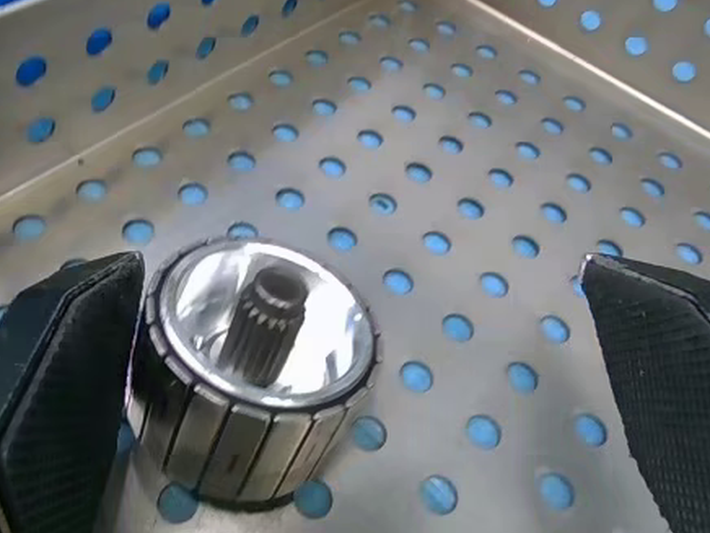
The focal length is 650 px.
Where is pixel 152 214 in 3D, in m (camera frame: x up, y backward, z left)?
(0.011, -0.126, 0.041)

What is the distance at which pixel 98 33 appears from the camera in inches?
4.43

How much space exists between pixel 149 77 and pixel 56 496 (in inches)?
3.74

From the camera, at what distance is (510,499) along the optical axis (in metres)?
0.111

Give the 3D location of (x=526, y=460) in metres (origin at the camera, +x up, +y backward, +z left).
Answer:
(-0.033, -0.116, -0.029)

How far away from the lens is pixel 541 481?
0.114 metres

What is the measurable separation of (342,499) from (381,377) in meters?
0.023

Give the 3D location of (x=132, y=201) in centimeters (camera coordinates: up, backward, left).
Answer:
(1.3, -12.7, 4.6)

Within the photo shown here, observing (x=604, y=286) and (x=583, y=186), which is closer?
(x=604, y=286)

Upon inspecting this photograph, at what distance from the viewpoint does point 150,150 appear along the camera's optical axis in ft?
0.446

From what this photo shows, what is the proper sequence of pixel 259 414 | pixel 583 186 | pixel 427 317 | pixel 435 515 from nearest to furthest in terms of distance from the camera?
pixel 259 414 < pixel 435 515 < pixel 427 317 < pixel 583 186

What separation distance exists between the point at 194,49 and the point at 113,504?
0.096 metres

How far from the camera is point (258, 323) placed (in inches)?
3.47

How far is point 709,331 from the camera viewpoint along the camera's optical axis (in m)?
0.076

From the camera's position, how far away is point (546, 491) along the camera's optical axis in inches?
4.47

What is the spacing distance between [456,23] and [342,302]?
5.15 inches

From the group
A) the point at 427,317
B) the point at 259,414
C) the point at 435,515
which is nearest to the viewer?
the point at 259,414

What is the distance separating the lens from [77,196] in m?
0.124

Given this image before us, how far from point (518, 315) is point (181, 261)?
72 mm

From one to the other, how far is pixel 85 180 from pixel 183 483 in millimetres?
67

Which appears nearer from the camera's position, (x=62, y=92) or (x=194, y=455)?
(x=194, y=455)

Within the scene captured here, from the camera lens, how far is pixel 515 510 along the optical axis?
0.110 metres
